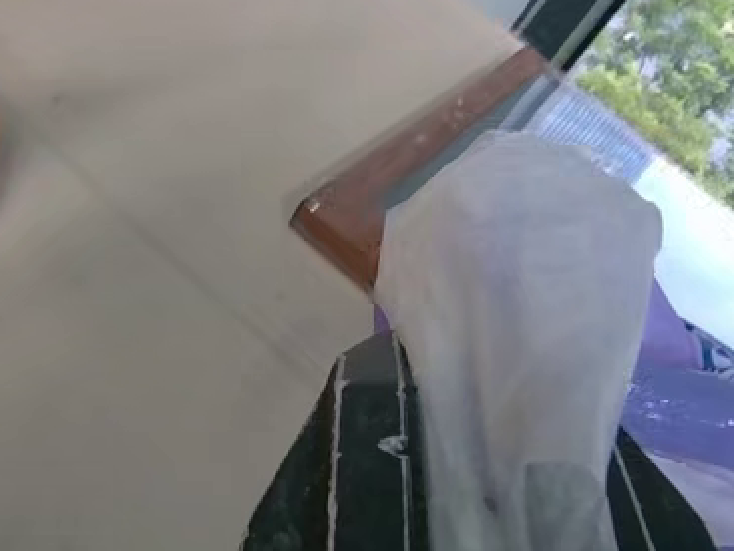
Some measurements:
3.6 centimeters: is the tissue pack at x=528, y=392 farther than that from the camera? -> yes
how far is it the tissue pack at x=528, y=392 to the spot at x=185, y=321
Use centimetres. -> 17.7 centimeters
whats closer to the camera the spot at x=227, y=305 or the spot at x=265, y=154 -> the spot at x=227, y=305
Please estimate how far the spot at x=267, y=329 lies from the spot at x=265, y=154. Use centimetres. -> 8.8 centimeters
Using depth, how far is the spot at x=512, y=201 from the spot at x=227, y=305? Use centimetres. -> 16.9 centimeters
Please report the distance between the lens and the spot at x=267, y=329. Use centimetres. -> 24.6 centimeters
